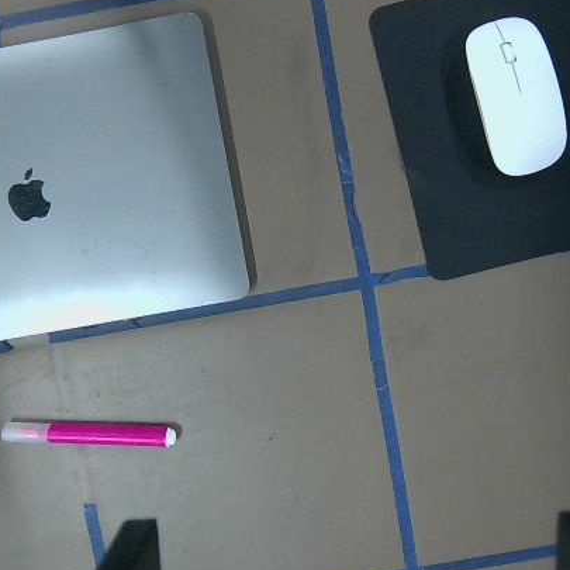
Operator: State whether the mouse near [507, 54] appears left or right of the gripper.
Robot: Easy: right.
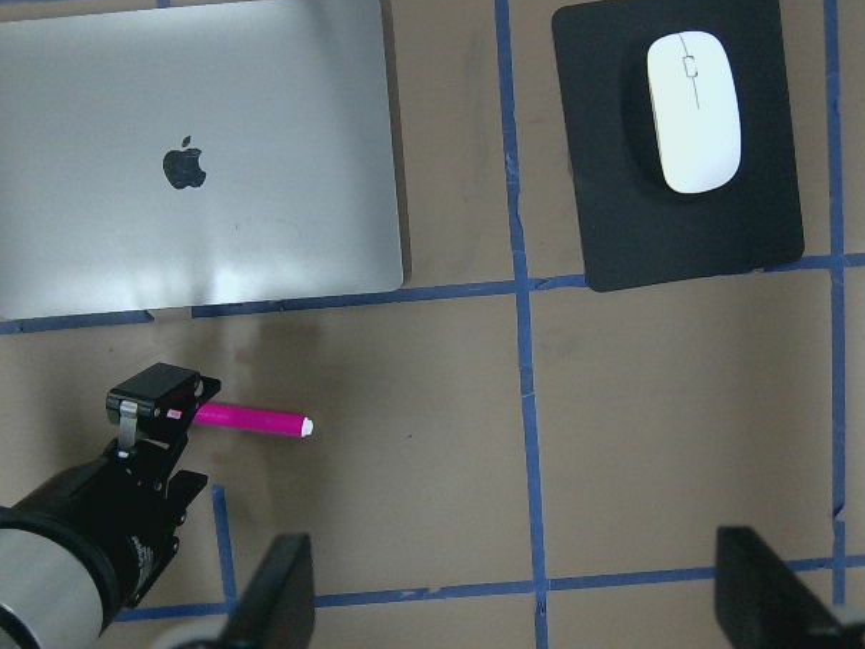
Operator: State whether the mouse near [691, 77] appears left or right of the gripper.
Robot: Easy: right.
